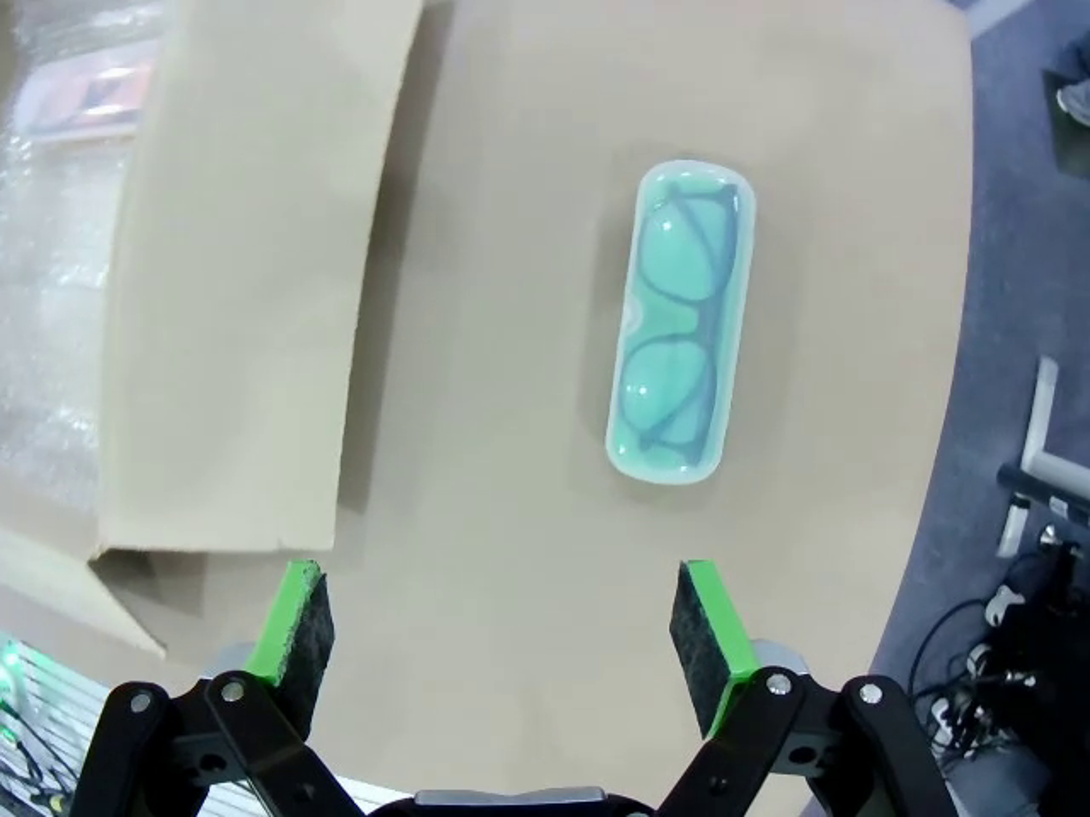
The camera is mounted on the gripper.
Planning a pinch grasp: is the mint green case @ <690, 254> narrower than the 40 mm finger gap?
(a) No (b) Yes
a
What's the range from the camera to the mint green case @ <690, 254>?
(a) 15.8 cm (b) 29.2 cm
b
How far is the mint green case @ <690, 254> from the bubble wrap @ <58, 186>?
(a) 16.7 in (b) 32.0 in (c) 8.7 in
a
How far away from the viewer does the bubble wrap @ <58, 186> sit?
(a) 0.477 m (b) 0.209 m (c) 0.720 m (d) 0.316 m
d
